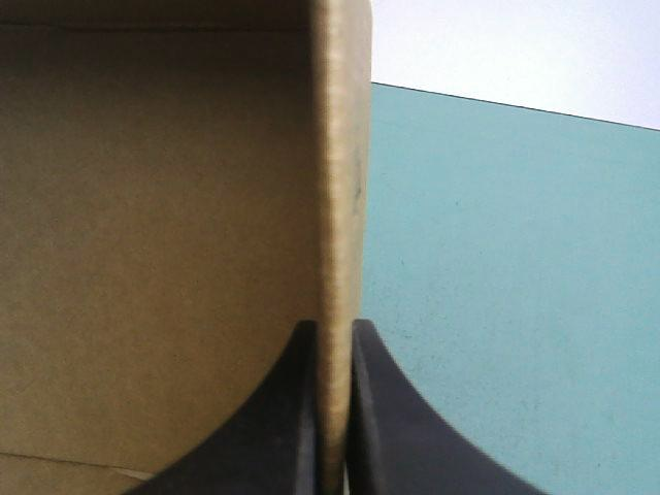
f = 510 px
**How far off is the spot at (384, 292) from whoever took this picture? Roughly is fine.**
18 in

**Let me know the depth of the spot at (310, 392). Roughly is fine.**
3 in

**does the camera sit more than 40 in from the spot at (487, 372)**
no

**Estimate the distance from the camera to the spot at (624, 359). Roughly is fine.**
18 in

**In this picture, how far from the camera is the spot at (197, 199)? Roughly is fine.**
8 in

**What's the distance from my viewpoint to the spot at (411, 223)? Roughly is fine.**
20 in

**what is distance of the spot at (328, 345) to the camera
Roughly is fine.**
3 in

